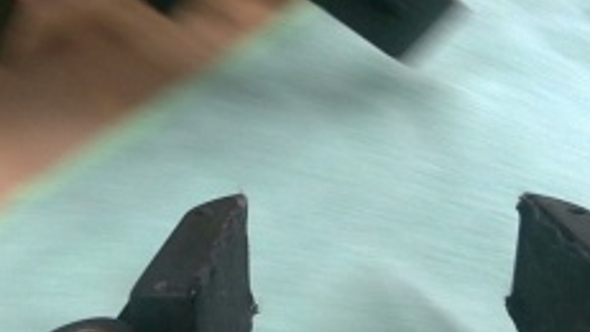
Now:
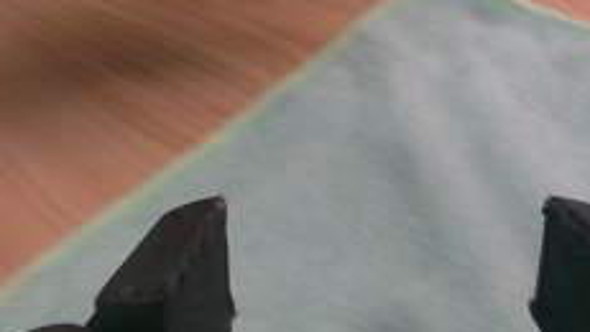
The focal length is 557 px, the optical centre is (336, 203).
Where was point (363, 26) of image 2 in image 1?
out of view
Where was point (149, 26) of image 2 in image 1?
out of view
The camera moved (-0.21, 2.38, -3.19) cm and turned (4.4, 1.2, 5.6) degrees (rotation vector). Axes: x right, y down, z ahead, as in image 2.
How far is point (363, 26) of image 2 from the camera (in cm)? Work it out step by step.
Same point in image 1: out of view, so can't triangulate
Depth by eye ≈ 24.3 cm
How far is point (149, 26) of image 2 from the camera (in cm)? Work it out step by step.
Same point in image 1: out of view, so can't triangulate
Depth by eye ≈ 25.3 cm
